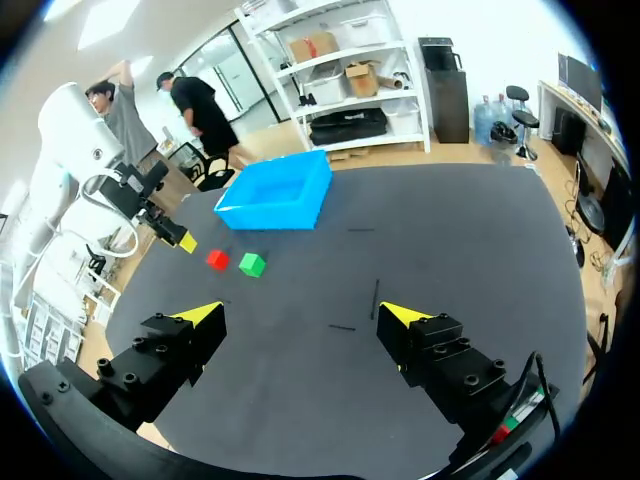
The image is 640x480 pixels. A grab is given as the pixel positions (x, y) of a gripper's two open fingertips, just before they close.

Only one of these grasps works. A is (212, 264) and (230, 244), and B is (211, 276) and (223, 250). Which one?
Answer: B

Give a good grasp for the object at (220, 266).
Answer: [[211, 273], [229, 251]]

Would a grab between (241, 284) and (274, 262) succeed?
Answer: No

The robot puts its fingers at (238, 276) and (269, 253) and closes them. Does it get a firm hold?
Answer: Yes

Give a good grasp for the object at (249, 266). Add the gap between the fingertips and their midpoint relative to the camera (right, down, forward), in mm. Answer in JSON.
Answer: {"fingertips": [[245, 280], [264, 255]], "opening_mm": 60, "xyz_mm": [-97, 62, 372]}

